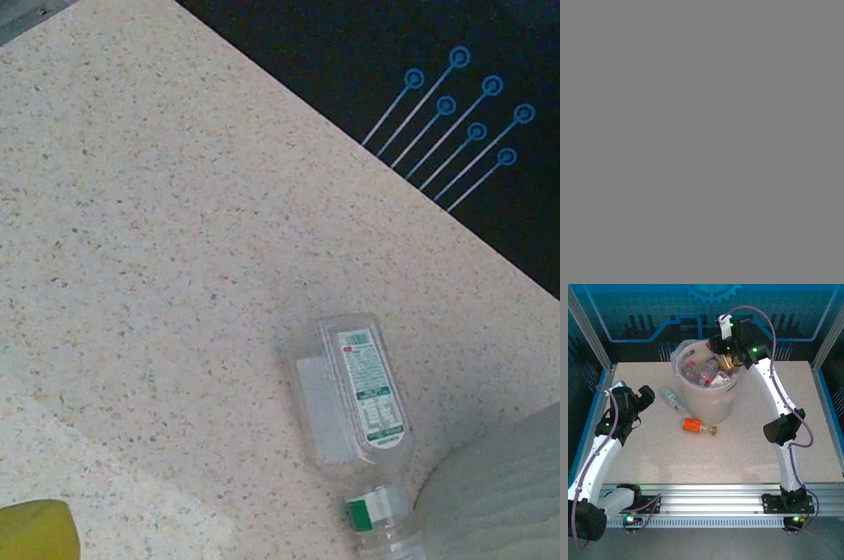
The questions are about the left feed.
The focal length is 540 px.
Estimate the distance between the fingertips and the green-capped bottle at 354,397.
That's about 9.5 in.
